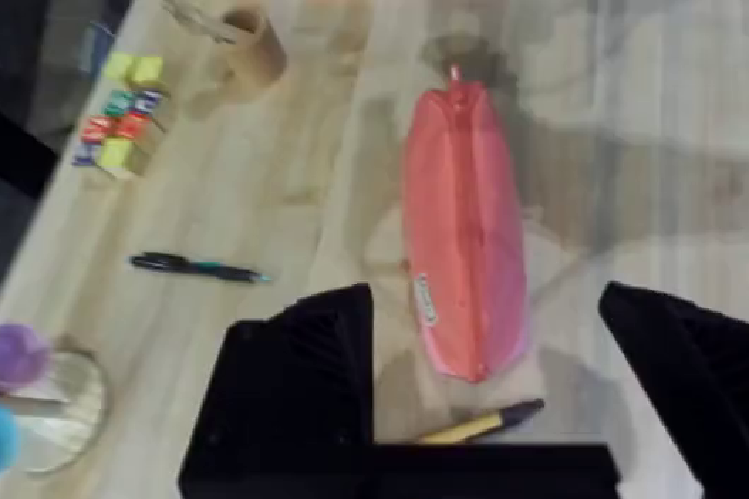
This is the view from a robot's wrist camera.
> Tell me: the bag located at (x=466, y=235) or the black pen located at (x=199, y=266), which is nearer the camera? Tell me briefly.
The bag is closest.
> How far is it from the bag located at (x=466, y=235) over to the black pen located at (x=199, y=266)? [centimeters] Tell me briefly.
Around 25.6 centimetres, point to point.
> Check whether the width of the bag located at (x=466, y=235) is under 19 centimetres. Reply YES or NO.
YES
